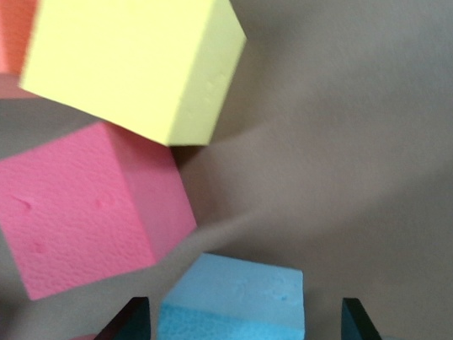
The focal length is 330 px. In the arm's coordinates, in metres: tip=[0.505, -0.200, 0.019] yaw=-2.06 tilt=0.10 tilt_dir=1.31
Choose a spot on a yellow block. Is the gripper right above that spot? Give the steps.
Yellow block: at (130, 58)
Spot straight below the gripper: (245, 316)
Offset right in the image ~ -0.032 m
Offset up in the image ~ 0.115 m
Image right, in the arm's axes = (cos(yaw), sin(yaw)) = (cos(-2.06), sin(-2.06)) = (-0.470, -0.883)
Image up, in the arm's axes = (-sin(yaw), cos(yaw)) = (0.883, -0.470)
Move = offset right * image right + offset up * image up = -0.032 * (-0.470, -0.883) + 0.115 * (0.883, -0.470) = (0.117, -0.026) m
New position = tip + move = (0.505, -0.200) + (0.117, -0.026) = (0.622, -0.226) m
Distance to move = sqrt(0.117**2 + (-0.026)**2) = 0.120 m
Lined up (within 0.02 m)? 0.120 >= 0.02, so no
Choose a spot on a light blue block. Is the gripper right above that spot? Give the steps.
Light blue block: at (247, 294)
Spot straight below the gripper: (245, 316)
Offset right in the image ~ 0.004 m
Offset up in the image ~ 0.018 m
Image right, in the arm's axes = (cos(yaw), sin(yaw)) = (cos(-2.06), sin(-2.06)) = (-0.470, -0.883)
Image up, in the arm's axes = (-sin(yaw), cos(yaw)) = (0.883, -0.470)
Move = offset right * image right + offset up * image up = 0.004 * (-0.470, -0.883) + 0.018 * (0.883, -0.470) = (0.014, -0.012) m
New position = tip + move = (0.505, -0.200) + (0.014, -0.012) = (0.519, -0.212) m
Distance to move = sqrt(0.014**2 + (-0.012)**2) = 0.018 m
Lined up (within 0.02 m)? 0.018 < 0.02, so yes
